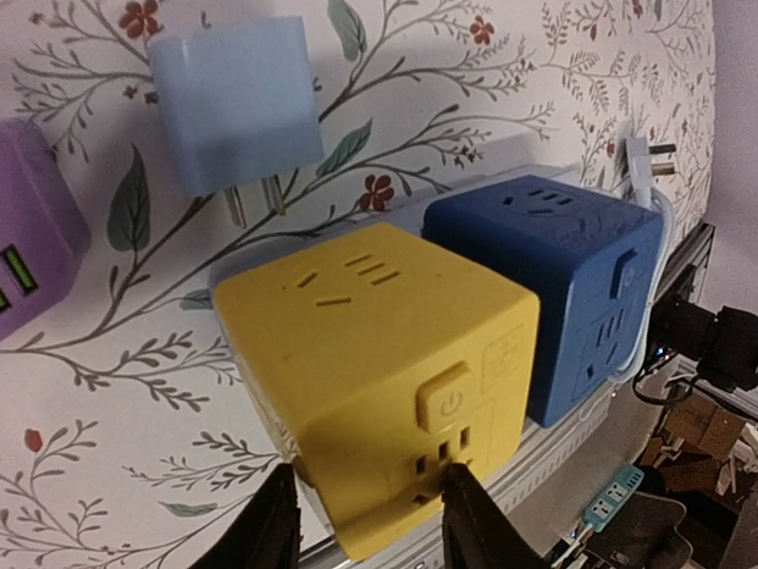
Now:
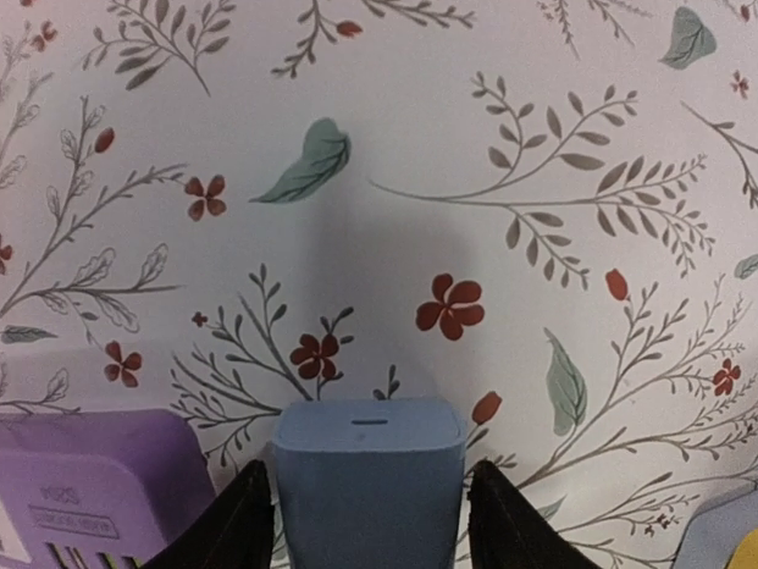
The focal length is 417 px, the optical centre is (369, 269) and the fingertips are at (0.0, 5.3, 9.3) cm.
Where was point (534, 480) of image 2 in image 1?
[340, 102]
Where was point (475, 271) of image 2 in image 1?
out of view
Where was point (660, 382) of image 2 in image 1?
[423, 23]
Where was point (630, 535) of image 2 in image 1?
[443, 165]
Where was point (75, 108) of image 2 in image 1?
out of view
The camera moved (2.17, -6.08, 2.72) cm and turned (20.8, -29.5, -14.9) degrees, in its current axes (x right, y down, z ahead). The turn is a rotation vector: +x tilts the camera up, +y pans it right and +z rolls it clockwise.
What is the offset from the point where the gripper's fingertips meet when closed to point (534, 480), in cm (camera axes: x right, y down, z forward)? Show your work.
Match in image 1: (340, 102)
Lens distortion: too large to triangulate
Depth ≈ 10.5 cm
Right of the camera ≈ 4.8 cm
Down from the camera ≈ 6.2 cm
From the fingertips = (right, down, depth) - fingertips = (4.8, 6.2, 10.5) - (0.0, 5.3, 9.3) = (4.8, 0.9, 1.2) cm
Is that point where the fingertips would close? maybe
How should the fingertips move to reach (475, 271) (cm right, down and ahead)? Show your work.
Match in image 1: out of view, so can't triangulate
Depth ≈ 10.1 cm
Right of the camera = (x - centre x) * depth / focal length = (475 - 369) * 10.1 / 417 = 2.6 cm
Down from the camera = (y - centre y) * depth / focal length = (271 - 269) * 10.1 / 417 = 0.0 cm
From the fingertips = (right, down, depth) - fingertips = (2.6, 0.0, 10.1) - (0.0, 5.3, 9.3) = (2.6, -5.3, 0.8) cm
Is that point where the fingertips would close? no
